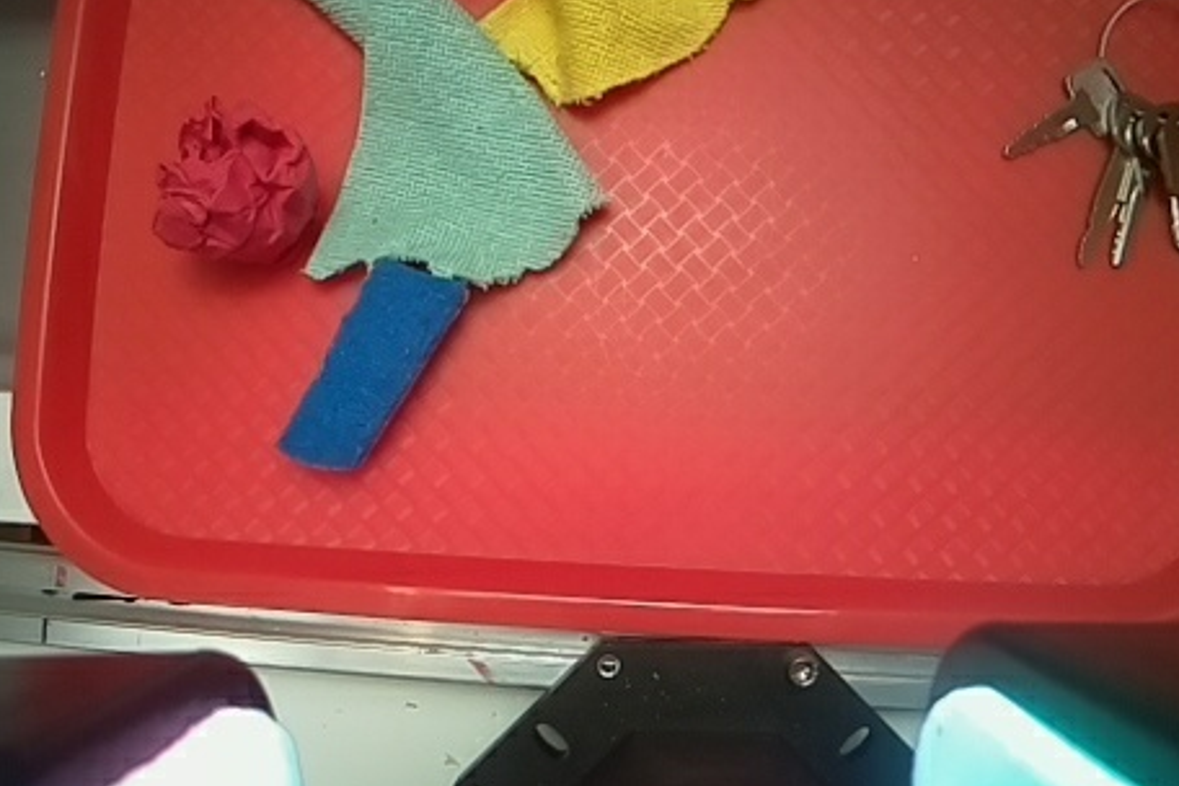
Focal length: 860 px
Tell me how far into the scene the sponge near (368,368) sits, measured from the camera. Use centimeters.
about 26.3 cm
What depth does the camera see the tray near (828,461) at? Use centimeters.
about 27.7 cm
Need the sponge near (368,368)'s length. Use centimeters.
about 7.0 cm
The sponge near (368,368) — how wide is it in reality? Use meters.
about 0.029 m
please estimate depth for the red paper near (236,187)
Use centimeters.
about 25.3 cm
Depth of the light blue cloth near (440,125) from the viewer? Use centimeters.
about 28.1 cm
